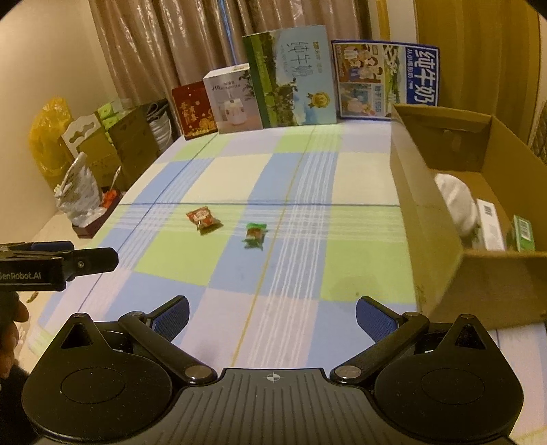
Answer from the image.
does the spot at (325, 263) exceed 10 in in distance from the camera Yes.
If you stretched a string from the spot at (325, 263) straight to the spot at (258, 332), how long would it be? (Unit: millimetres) 122 mm.
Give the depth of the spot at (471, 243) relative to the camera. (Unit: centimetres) 24.5 cm.
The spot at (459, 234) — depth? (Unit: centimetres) 24.3 cm.
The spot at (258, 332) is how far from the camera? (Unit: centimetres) 26.9 cm.
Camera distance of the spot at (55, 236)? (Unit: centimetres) 105.8 cm.
